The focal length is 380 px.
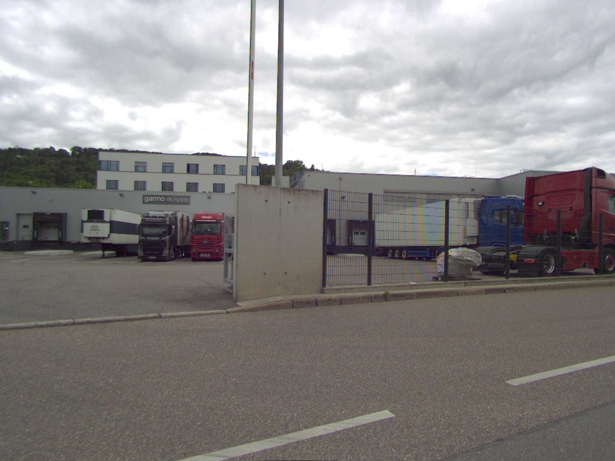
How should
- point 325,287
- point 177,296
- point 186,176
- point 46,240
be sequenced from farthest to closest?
point 186,176
point 46,240
point 325,287
point 177,296

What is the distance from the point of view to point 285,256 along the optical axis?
7.82 metres

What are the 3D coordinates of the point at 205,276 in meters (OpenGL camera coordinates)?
(-2.92, -1.27, -10.69)

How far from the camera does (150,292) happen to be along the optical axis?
7621 mm

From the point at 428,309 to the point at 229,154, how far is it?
7339 centimetres

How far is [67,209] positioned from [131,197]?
7323 millimetres

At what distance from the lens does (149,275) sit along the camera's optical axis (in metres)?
10.7

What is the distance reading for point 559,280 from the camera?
1157cm

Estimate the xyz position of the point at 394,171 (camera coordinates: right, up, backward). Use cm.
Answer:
(1134, 741, -4958)

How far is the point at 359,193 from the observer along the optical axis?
1927 inches

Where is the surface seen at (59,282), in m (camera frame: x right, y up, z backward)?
(-5.80, -1.18, -8.70)

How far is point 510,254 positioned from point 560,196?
444cm

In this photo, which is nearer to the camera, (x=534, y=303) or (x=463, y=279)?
(x=534, y=303)

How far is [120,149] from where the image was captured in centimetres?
7380

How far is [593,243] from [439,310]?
10.6m

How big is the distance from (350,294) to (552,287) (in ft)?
22.2

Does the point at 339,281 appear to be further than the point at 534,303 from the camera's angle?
Yes

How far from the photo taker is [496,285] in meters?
10.2

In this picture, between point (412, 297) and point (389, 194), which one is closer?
point (412, 297)

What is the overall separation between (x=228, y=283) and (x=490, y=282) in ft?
23.6

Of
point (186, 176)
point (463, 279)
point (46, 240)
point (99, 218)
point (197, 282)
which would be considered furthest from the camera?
point (186, 176)

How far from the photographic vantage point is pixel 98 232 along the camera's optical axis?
102 feet

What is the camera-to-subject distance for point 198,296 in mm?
7375
